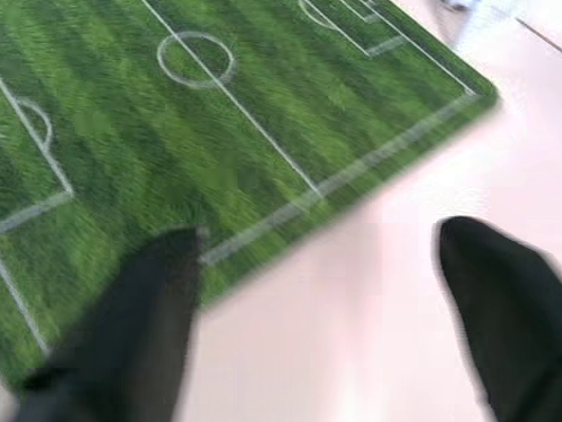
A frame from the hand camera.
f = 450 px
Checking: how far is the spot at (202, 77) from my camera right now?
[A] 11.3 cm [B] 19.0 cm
B

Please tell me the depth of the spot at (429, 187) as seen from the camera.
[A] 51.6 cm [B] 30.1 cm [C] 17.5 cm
C

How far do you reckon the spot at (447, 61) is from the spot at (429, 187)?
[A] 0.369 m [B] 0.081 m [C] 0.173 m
B

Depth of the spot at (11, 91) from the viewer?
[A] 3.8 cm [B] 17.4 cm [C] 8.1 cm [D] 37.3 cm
B

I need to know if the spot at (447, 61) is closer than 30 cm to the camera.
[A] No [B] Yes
B

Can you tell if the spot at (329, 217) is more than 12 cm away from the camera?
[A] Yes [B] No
A

